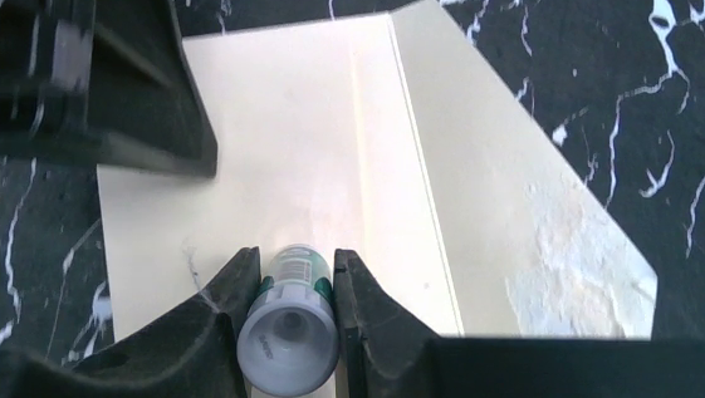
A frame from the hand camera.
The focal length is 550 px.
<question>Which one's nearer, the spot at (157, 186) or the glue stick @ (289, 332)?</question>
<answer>The glue stick @ (289, 332)</answer>
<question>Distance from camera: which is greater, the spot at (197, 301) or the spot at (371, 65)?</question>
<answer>The spot at (371, 65)</answer>
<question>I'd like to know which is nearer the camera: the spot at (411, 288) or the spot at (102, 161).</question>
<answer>The spot at (102, 161)</answer>
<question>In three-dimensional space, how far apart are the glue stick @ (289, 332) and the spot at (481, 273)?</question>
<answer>Approximately 3.7 in</answer>
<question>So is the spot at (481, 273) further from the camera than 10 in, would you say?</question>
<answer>No</answer>
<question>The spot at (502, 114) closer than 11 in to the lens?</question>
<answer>Yes</answer>
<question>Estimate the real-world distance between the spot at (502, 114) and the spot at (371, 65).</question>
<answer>Approximately 2.0 in</answer>
